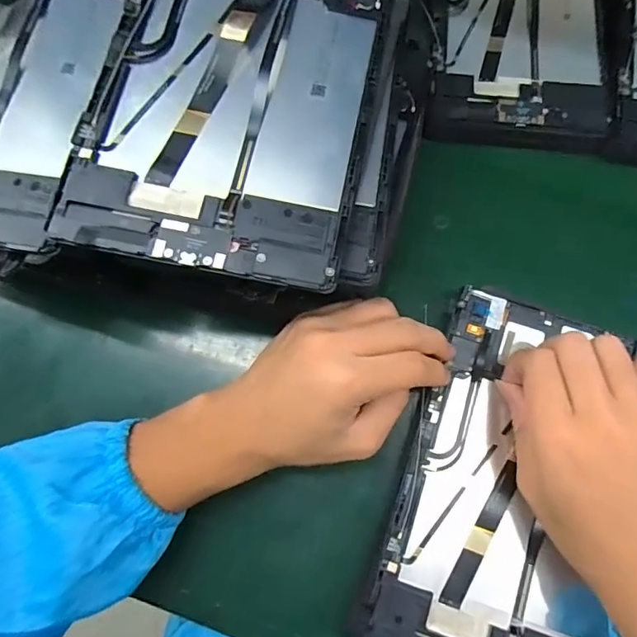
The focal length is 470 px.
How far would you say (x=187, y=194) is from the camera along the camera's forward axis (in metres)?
0.256

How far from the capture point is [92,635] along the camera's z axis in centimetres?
110.5

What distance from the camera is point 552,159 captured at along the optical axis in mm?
358

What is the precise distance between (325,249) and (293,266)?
1.9cm

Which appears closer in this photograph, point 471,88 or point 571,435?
point 571,435

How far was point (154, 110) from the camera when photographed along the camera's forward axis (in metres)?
0.267

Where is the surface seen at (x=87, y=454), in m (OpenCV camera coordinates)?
(-0.132, 0.079, 0.293)

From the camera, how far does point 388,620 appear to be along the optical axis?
28.0cm

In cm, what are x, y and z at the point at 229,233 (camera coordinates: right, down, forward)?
(-4.4, -4.4, 24.8)

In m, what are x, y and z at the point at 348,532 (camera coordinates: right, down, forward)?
(0.022, 0.142, 0.314)

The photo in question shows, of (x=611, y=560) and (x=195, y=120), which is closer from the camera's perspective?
(x=611, y=560)

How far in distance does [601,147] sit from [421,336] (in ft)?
0.766

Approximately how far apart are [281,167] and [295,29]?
0.294 ft

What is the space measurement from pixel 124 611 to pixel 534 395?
1.233 m

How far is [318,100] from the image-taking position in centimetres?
26.8

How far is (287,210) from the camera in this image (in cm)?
24.9

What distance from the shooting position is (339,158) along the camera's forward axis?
0.257 metres

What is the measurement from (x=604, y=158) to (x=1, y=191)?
1.356 ft

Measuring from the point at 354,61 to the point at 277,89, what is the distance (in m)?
0.049

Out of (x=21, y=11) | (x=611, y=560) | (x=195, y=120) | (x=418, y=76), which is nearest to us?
(x=611, y=560)

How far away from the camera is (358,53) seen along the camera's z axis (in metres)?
0.273

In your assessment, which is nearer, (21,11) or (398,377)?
(398,377)

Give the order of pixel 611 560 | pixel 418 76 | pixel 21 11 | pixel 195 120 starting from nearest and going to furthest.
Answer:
pixel 611 560 < pixel 195 120 < pixel 21 11 < pixel 418 76
